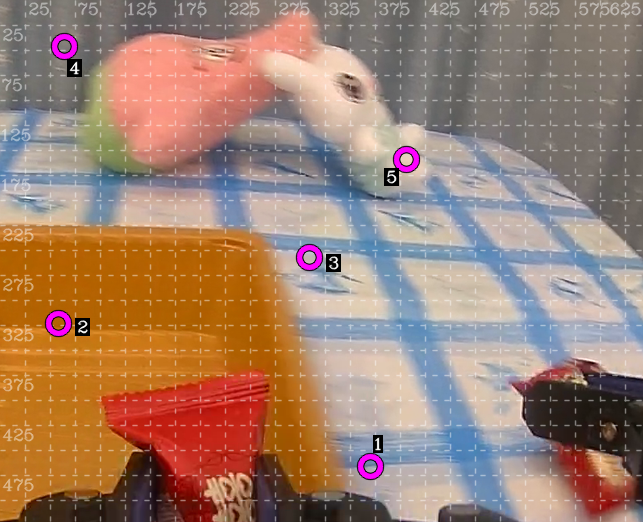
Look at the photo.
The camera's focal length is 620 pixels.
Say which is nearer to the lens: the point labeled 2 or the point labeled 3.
The point labeled 2
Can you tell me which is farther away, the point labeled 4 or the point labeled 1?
The point labeled 4
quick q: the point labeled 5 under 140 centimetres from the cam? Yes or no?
Yes
